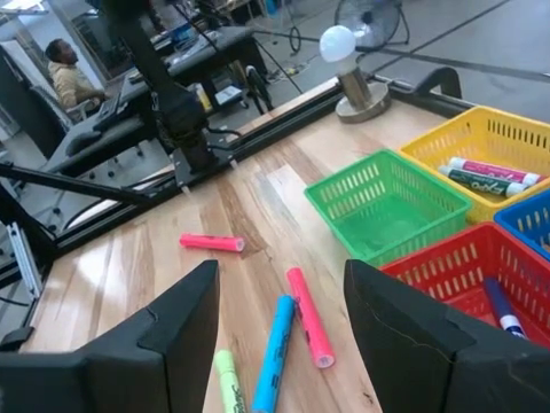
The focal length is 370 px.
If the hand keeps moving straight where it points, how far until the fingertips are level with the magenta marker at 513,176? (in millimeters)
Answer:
Looking down the gripper's axis, the fingertips are behind the magenta marker at 513,176 by 264 mm.
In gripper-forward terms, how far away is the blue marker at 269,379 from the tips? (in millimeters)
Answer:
For the fingertips to be even with the blue marker at 269,379, the arm must advance 151 mm.
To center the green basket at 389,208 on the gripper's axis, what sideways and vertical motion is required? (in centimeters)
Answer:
The in-plane displacement from the gripper axis to the green basket at 389,208 amounts to 15.9 cm right and 10.0 cm down.
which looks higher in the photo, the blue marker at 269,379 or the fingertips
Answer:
In the photo, the fingertips appear higher than the blue marker at 269,379.
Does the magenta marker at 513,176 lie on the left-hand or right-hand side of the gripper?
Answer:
Relative to the gripper, the magenta marker at 513,176 is on the right.
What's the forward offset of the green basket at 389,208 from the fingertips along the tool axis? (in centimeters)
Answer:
Projected onto the approach axis, the distance from the fingertips to the green basket at 389,208 comes to 32.0 cm.
